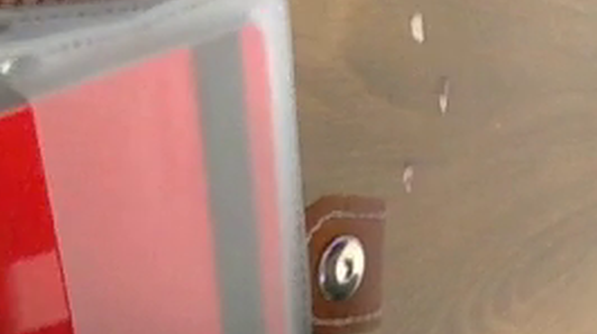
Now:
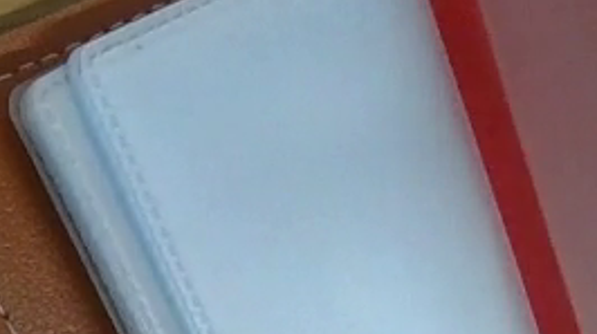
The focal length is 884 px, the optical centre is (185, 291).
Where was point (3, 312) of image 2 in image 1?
out of view
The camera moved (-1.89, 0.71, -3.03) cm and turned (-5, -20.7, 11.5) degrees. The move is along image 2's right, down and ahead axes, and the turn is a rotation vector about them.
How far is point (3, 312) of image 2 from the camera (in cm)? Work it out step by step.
Same point in image 1: out of view, so can't triangulate
Depth by eye ≈ 8.9 cm
